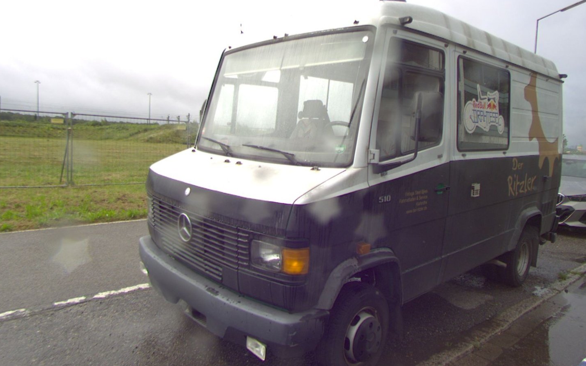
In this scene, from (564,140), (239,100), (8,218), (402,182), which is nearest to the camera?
(402,182)

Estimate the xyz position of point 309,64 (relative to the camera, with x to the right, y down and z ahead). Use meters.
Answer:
(0.12, -0.87, 3.05)

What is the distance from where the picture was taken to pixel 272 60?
342 cm

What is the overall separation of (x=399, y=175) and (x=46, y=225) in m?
5.49

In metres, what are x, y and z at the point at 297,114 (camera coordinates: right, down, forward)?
(0.05, -0.78, 4.77)

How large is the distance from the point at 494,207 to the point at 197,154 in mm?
2902

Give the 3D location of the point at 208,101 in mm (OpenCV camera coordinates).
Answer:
(-835, -777, 3938)

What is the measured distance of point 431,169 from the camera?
122 inches

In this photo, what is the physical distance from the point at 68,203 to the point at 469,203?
671cm

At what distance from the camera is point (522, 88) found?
4.41 metres

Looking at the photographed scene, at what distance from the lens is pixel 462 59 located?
3.34 metres

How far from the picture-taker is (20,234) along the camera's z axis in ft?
18.1

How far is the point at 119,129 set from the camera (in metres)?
11.0

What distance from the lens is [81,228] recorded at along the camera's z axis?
5942 mm

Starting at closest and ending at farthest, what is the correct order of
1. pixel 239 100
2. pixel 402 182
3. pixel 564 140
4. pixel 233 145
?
1. pixel 402 182
2. pixel 233 145
3. pixel 239 100
4. pixel 564 140

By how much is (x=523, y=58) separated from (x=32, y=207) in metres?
7.77

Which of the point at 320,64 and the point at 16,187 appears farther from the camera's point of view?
the point at 16,187

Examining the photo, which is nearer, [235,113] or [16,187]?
[235,113]

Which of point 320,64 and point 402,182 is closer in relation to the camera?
point 402,182

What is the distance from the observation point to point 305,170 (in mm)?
2603

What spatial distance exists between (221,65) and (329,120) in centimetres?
130

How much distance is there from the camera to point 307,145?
293cm

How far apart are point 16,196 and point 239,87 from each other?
685 cm
